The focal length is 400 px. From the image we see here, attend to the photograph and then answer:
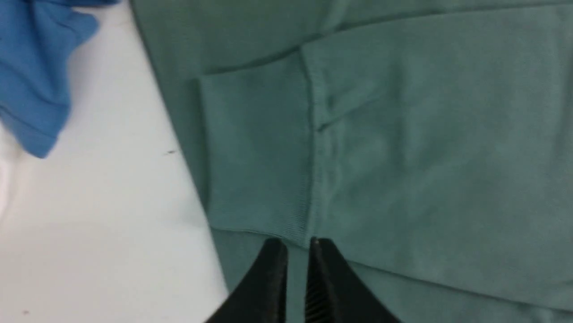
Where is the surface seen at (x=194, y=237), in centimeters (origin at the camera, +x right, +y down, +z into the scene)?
(-5.2, 3.9, 22.4)

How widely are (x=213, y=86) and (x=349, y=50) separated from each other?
7.1cm

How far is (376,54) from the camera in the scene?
18.5 centimetres

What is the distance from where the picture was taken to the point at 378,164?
0.646 ft

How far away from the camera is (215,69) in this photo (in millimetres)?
207

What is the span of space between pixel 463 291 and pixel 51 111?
0.226 m

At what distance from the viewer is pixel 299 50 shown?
0.195m

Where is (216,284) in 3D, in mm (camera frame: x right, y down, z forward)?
(-40, 65, 225)

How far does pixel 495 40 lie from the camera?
0.175 metres

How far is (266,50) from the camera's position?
200 millimetres

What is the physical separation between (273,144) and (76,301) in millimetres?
157

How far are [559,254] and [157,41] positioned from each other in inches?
8.69

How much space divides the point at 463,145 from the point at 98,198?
7.74 inches

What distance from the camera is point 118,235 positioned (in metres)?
0.233

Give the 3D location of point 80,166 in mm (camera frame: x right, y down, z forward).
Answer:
(-118, 0, 231)

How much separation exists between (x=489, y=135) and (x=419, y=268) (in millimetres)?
71

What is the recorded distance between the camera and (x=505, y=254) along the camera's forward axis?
0.630 ft

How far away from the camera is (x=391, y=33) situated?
0.182 m
